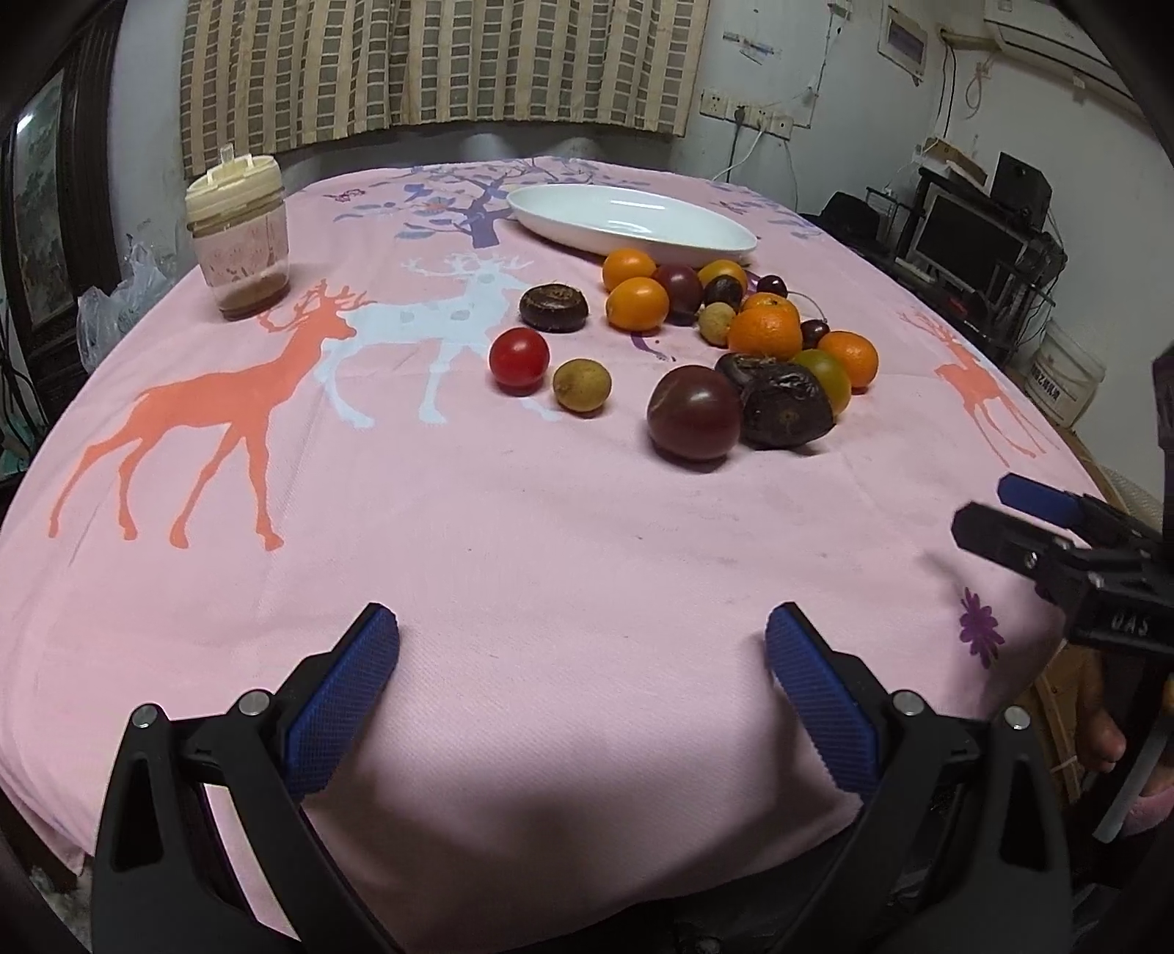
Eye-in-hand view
### 0.6 in wide hole, the red cherry tomato pass or not
no

### So how far away from us is the red cherry tomato in this picture? Tell me briefly.
Roughly 7.9 in from the viewpoint.

### Give me the depth of the white oval dish. Tell me briefly.
Somewhere near 18.1 in.

